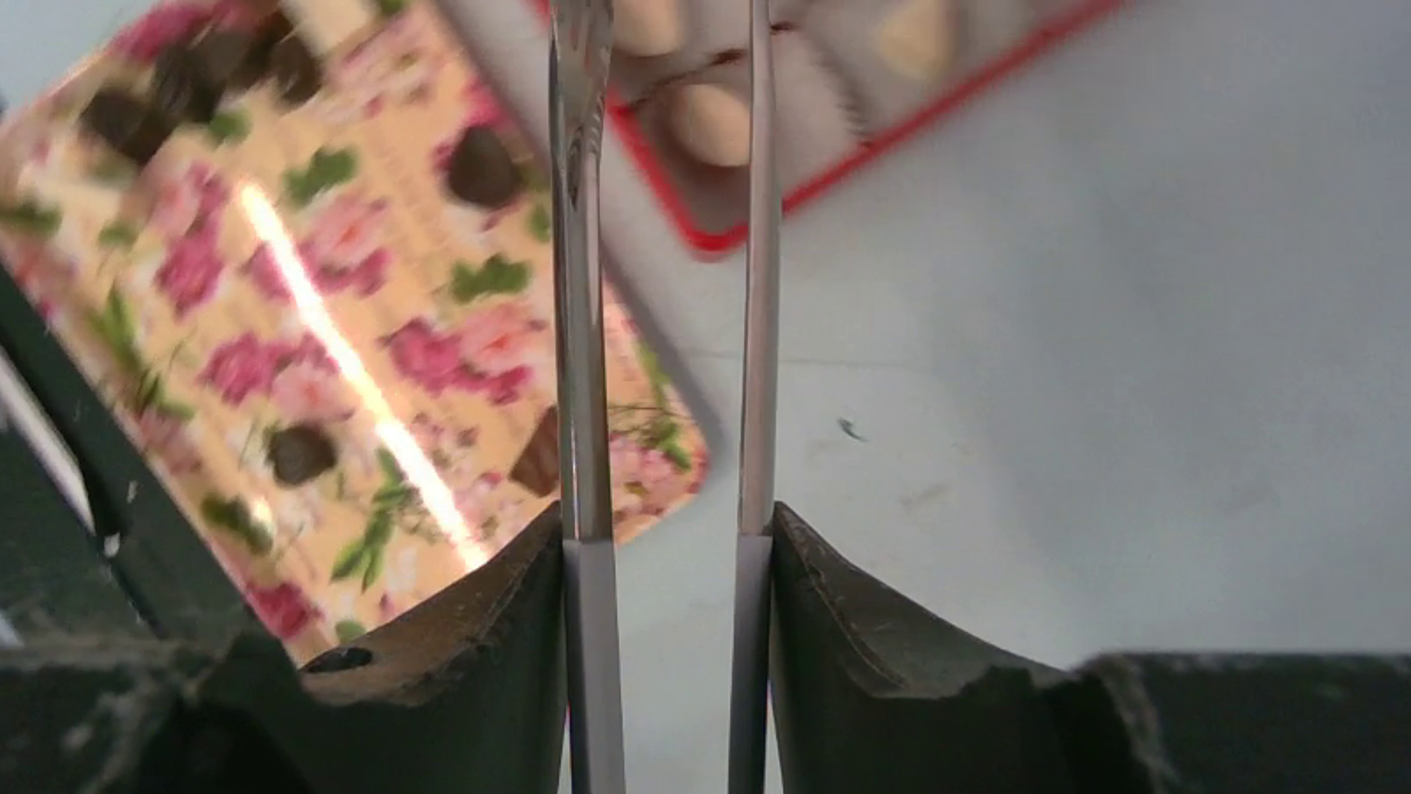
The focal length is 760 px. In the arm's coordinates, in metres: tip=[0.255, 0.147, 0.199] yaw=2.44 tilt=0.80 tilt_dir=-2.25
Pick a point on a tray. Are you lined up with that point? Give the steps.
Tray: at (297, 309)
Going straight down, the gripper lands at: (684, 429)
Error right in the picture ≈ -0.172 m
Error up in the picture ≈ 0.055 m
Picture right, in the arm's axes = (cos(yaw), sin(yaw)) = (cos(2.44), sin(2.44)) = (-0.764, 0.645)
Picture up, in the arm's axes = (-sin(yaw), cos(yaw)) = (-0.645, -0.764)
Move = error right * picture right + error up * picture up = -0.172 * (-0.764, 0.645) + 0.055 * (-0.645, -0.764) = (0.096, -0.153) m
Goal = tip + move = (0.255, 0.147) + (0.096, -0.153) = (0.351, -0.006) m
Length of the move = sqrt(0.096^2 + (-0.153)^2) = 0.181 m
Lined up (within 0.02 m)? 0.181 >= 0.02, so no
